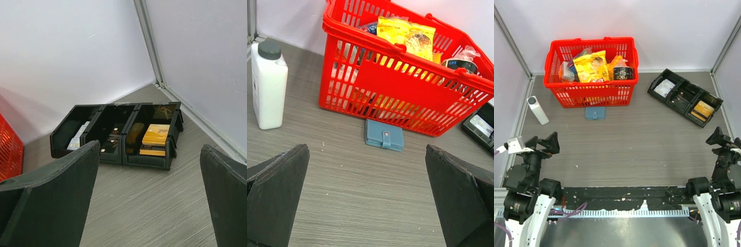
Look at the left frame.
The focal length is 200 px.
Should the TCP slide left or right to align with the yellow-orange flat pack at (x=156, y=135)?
The answer is right.

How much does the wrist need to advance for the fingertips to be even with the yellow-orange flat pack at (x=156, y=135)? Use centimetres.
24.9 centimetres in the pointing direction.

